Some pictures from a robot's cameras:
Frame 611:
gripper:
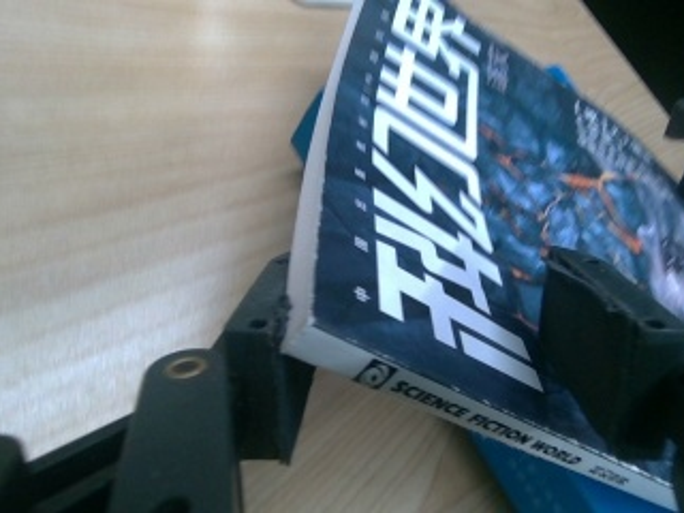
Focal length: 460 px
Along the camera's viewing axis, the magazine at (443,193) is 5.0 inches out.
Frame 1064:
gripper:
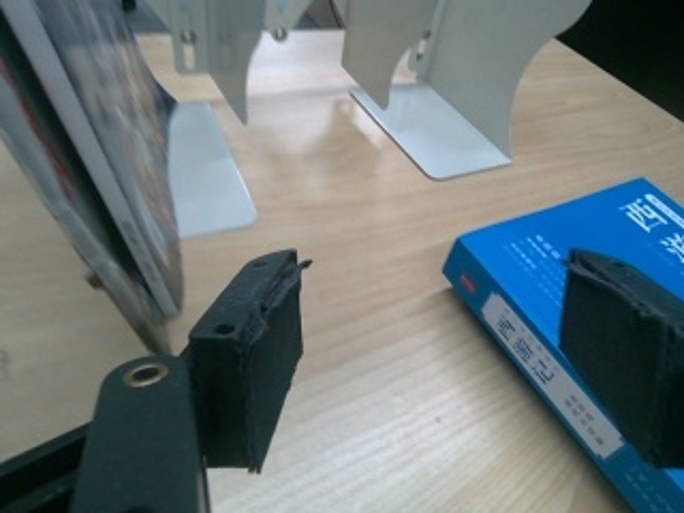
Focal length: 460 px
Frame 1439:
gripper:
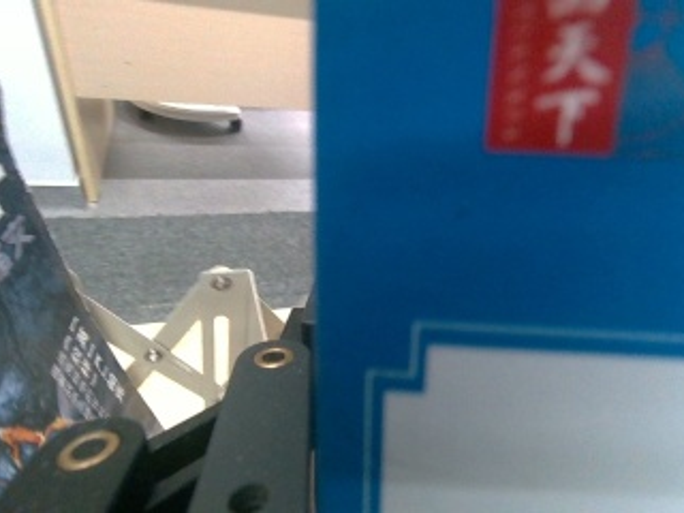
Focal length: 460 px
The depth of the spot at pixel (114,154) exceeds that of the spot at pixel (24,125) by 16.2 inches.
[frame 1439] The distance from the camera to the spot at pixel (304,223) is 60.9 inches.
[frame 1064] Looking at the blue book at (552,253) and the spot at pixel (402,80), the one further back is the spot at pixel (402,80).
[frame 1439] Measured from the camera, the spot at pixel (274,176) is 68.3 inches away.
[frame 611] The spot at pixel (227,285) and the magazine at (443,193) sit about 2.9 inches from each other.
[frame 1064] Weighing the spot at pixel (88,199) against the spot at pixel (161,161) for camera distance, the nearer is the spot at pixel (88,199).
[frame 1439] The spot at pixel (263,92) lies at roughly 53.7 inches from the camera.
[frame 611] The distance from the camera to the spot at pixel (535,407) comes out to 3.2 inches.
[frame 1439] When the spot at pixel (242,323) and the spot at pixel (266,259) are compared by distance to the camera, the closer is the spot at pixel (242,323).
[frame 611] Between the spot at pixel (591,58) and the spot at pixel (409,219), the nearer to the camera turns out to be the spot at pixel (409,219).
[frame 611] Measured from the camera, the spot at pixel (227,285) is 6.0 inches away.
